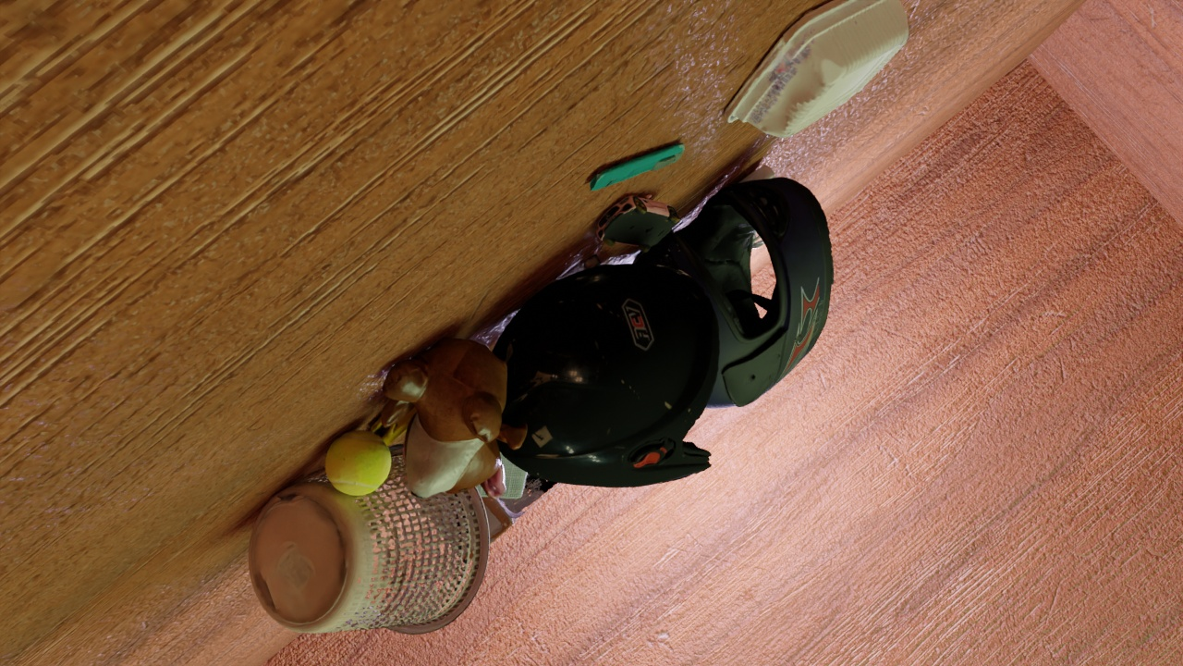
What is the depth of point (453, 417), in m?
0.767
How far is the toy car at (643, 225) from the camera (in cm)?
86.2
